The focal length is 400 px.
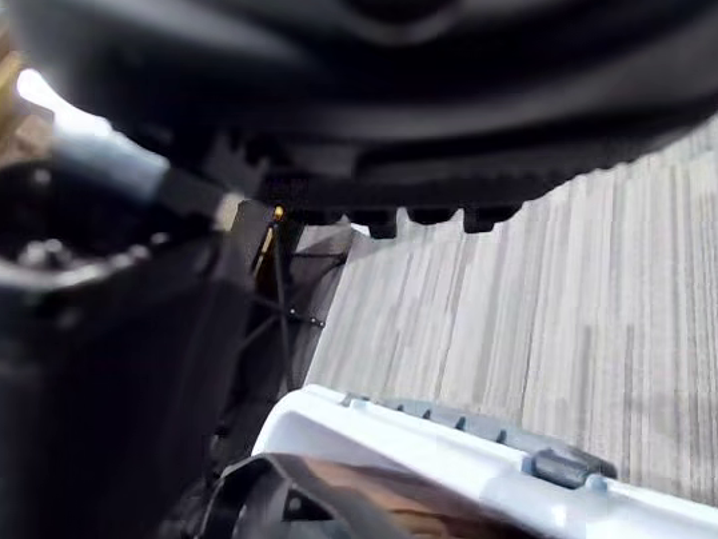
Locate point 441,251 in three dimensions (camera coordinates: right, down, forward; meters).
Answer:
(0.247, -0.051, 1.214)

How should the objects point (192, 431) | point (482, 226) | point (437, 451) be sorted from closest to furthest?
point (192, 431) < point (482, 226) < point (437, 451)

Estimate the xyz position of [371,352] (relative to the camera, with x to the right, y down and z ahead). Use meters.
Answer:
(0.041, 0.266, 1.259)

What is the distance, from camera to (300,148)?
0.186 ft

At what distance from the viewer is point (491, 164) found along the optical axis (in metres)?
0.063

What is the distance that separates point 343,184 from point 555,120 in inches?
1.27

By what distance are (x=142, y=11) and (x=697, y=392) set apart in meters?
0.784

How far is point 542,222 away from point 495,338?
0.298 m

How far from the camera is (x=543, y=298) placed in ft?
2.828

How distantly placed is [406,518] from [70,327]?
199 millimetres

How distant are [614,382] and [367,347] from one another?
731 mm

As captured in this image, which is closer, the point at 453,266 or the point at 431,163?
the point at 431,163

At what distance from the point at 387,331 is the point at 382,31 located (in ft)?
4.010

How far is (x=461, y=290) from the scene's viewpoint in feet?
3.507

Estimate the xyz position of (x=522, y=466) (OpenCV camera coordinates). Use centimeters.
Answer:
(7.0, 8.4, 16.8)

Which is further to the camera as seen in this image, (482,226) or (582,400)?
(582,400)

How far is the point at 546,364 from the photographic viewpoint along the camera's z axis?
2.590 ft

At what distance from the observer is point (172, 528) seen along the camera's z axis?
6.3 cm

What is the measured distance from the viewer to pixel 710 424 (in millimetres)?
556

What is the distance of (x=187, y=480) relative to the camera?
63 mm

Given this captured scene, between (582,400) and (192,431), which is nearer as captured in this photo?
(192,431)

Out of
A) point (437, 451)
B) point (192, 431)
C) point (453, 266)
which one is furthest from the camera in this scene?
point (453, 266)

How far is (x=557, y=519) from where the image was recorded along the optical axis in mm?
139
